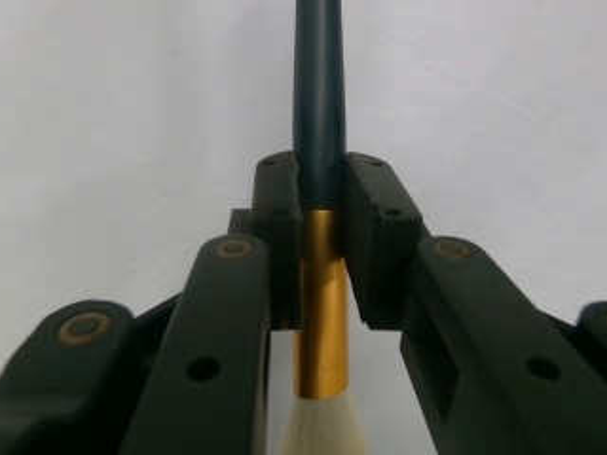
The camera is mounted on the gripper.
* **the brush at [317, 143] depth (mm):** 105
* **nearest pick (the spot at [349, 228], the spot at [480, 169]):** spot at [349, 228]
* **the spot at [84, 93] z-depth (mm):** 139
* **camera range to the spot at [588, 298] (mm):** 167
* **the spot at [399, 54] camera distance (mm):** 153
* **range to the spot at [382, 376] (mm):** 156
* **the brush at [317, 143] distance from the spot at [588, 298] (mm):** 137
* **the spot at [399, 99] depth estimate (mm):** 154
